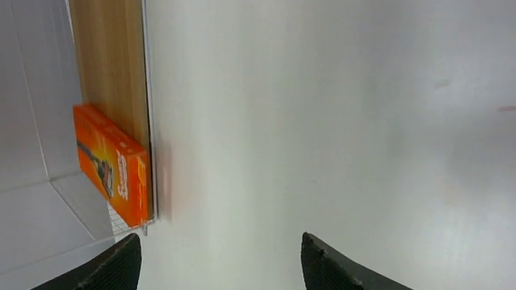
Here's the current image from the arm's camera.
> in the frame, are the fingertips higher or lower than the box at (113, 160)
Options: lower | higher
lower
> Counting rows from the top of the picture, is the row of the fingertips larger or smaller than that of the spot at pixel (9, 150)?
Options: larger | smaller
larger
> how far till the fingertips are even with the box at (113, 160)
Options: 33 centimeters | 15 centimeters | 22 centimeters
22 centimeters
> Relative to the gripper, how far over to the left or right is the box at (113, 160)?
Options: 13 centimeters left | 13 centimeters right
13 centimeters left
